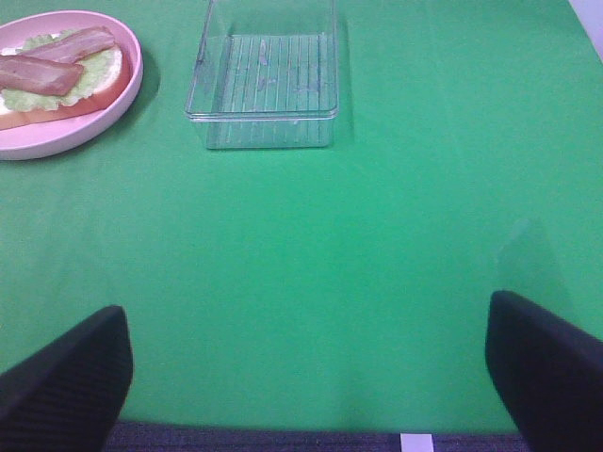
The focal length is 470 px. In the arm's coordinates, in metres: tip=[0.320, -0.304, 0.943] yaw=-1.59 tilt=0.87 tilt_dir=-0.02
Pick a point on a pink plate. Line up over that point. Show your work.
Pink plate: at (44, 138)
Where the gripper would land: (292, 416)
Error right in the image ≈ -0.235 m
Error up in the image ≈ 0.247 m
Image right, in the arm's axes = (cos(yaw), sin(yaw)) = (cos(-1.59), sin(-1.59)) = (-0.019, -1.000)
Image up, in the arm's axes = (-sin(yaw), cos(yaw)) = (1.000, -0.019)
Move = error right × image right + error up × image up = -0.235 × (-0.019, -1.000) + 0.247 × (1.000, -0.019) = (0.251, 0.230) m
New position = tip + move = (0.320, -0.304) + (0.251, 0.230) = (0.571, -0.074) m
Length of the move = √(0.251² + 0.230²) = 0.340 m
Lined up already (within 0.02 m)? 0.340 ≥ 0.02, so no
